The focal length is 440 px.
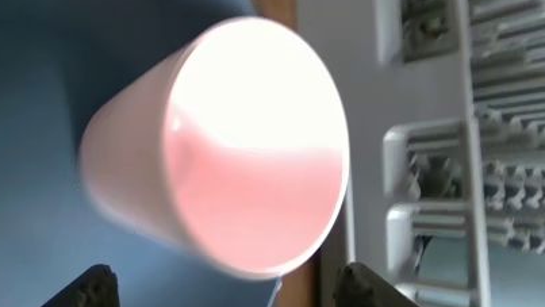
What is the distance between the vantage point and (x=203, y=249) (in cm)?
11.7

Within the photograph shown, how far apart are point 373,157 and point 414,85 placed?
0.043 metres

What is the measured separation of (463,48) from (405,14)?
0.146ft

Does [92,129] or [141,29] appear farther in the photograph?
[141,29]

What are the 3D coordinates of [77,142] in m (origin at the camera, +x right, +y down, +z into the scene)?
(-0.080, -0.004, 0.174)

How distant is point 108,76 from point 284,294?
0.158 metres

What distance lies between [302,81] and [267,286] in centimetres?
8.6

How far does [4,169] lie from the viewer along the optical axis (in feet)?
0.504

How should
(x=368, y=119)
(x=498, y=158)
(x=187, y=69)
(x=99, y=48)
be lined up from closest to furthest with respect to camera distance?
(x=187, y=69) < (x=99, y=48) < (x=368, y=119) < (x=498, y=158)

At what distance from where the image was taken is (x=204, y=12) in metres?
0.191

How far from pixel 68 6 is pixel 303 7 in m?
0.155

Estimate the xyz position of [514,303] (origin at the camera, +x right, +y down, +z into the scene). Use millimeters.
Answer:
(136, 84, 267)

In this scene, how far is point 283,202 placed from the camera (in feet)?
0.511

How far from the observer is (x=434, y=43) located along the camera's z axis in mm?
227

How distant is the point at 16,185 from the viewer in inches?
6.16

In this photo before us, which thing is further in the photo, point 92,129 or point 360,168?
point 360,168

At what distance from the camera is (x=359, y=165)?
0.250m

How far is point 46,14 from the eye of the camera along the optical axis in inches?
6.59

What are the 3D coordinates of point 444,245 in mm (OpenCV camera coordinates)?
(83, 45, 226)

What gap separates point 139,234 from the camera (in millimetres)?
191

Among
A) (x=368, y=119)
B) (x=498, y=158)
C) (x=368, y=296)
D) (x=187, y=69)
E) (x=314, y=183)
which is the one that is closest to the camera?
(x=368, y=296)

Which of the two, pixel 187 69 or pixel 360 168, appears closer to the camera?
pixel 187 69

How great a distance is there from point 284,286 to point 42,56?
0.587 ft
